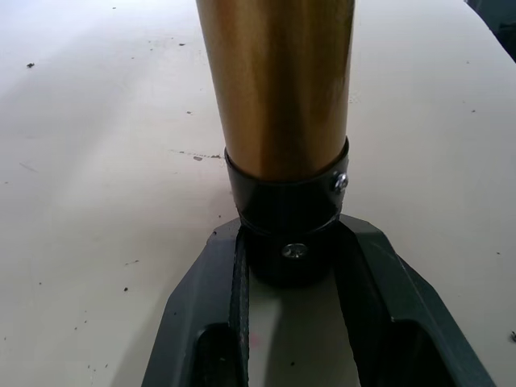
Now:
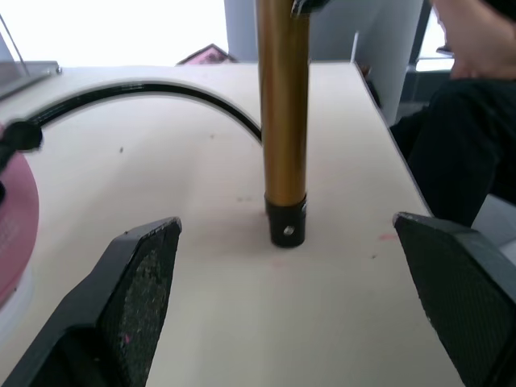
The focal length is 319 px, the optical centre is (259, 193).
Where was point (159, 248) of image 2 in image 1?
on the gripper
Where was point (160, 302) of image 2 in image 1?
on the gripper
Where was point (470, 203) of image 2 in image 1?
out of view
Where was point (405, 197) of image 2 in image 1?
out of view
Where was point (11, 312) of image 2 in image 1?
out of view
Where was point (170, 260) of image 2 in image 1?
on the gripper
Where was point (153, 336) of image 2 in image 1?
on the gripper
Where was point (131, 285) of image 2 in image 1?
on the gripper
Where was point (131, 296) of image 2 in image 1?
on the gripper
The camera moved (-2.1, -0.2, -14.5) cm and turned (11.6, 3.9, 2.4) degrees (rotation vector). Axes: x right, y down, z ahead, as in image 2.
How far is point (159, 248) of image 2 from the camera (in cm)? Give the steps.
Same point in image 1: it moves with the camera, so can't triangulate
Depth by eye ≈ 8.2 cm
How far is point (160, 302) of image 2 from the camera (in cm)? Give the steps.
Same point in image 1: it moves with the camera, so can't triangulate
Depth by eye ≈ 8.1 cm
